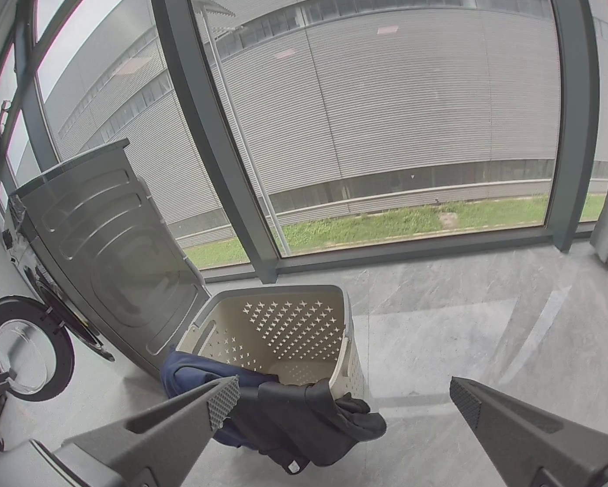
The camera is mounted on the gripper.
1. i need the depth for the spot at [299, 164]
Measure in inches. Leave out the unit.
37.8
2. From the camera's point of view, which is nearer: the spot at [264, 453] or the spot at [412, 394]?
spot at [264, 453]
3. How far is the spot at [179, 291] from where the picture was taken, in inches? Leave out the unit.
29.8
4. I'd like to know the distance between the spot at [299, 164] and the spot at [412, 394]. Measure in inches. Leave out the unit.
37.1
5. Quick sanity check: the spot at [331, 318] more than 9 in out from the camera? (yes/no)
Yes
6. I want the one farther from the camera, the spot at [420, 84] or the spot at [330, 407].
spot at [420, 84]
7. Any idea how far the spot at [179, 291] is from the spot at [264, 453], in inches? Leave out the unit.
23.2
8. How far does the spot at [330, 407] sit from the spot at [331, 318], in inches? Leave out the unit.
10.8
